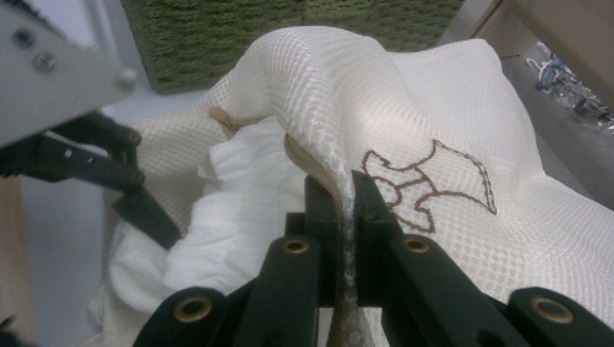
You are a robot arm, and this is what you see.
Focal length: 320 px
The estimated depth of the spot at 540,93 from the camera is 1.471 m.
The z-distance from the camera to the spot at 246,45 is 0.302 m.
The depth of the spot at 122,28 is 0.334 m.
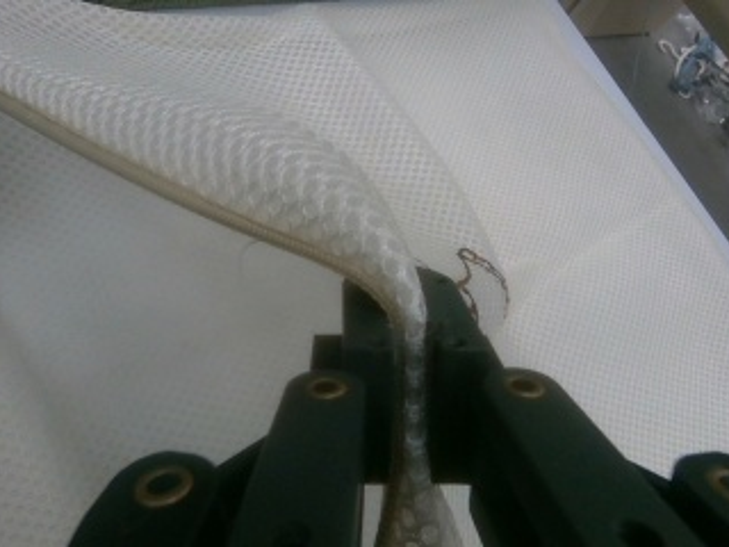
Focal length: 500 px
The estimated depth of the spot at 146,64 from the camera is 0.233 m.
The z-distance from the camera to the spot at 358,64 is 0.284 m.
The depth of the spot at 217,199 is 0.101 m.
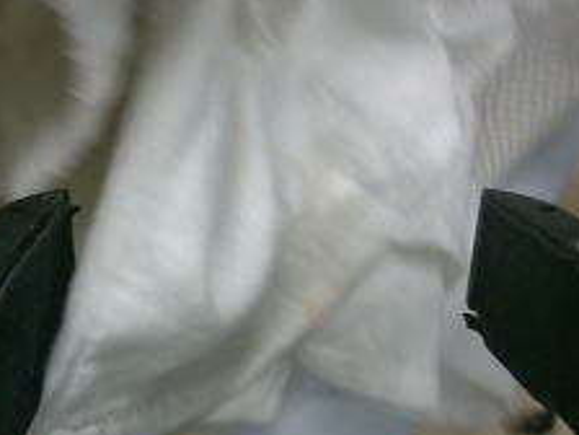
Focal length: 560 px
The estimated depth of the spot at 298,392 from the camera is 0.151 m.
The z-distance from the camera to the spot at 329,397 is 0.160 m.
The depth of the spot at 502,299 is 0.084 m.
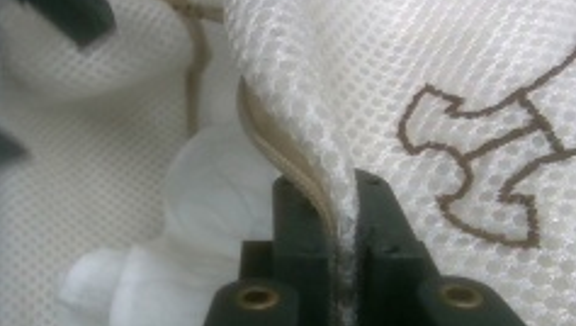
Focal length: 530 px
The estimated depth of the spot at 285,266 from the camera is 0.077 m.
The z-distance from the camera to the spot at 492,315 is 0.066 m.
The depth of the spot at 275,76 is 0.097 m.
